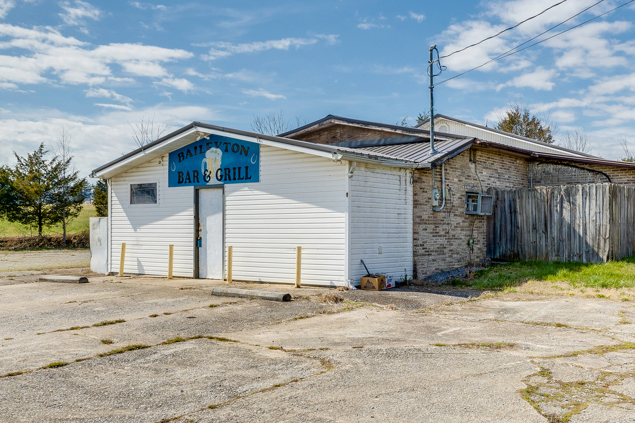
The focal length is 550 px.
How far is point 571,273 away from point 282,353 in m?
8.51

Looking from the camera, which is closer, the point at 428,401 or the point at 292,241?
the point at 428,401

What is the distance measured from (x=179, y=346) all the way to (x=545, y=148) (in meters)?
22.7

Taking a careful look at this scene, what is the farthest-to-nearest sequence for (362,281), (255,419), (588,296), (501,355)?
(362,281)
(588,296)
(501,355)
(255,419)

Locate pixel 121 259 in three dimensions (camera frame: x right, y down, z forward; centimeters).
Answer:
(-547, 141, 1682)

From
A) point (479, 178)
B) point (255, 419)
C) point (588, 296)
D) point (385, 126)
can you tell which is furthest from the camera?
point (385, 126)

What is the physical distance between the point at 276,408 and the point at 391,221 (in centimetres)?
871

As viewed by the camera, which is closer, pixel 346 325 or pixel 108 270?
pixel 346 325

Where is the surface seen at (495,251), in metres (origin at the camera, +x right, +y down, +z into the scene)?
(5.31, 1.20, 15.51)

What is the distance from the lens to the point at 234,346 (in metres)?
6.97

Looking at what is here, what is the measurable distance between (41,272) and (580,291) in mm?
15115

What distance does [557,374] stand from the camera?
4.98 metres

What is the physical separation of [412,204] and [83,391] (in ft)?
30.7

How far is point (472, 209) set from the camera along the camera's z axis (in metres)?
14.7

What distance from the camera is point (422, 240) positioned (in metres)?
13.5

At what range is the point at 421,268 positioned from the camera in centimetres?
1337

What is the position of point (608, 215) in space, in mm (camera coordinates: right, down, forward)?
(7931, 112, 13814)

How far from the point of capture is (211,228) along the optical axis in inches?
579

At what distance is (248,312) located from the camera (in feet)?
30.9

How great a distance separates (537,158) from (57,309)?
13448 mm

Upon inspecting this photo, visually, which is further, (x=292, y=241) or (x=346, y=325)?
(x=292, y=241)

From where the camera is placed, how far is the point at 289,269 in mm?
13002

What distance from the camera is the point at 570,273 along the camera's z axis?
12092 mm
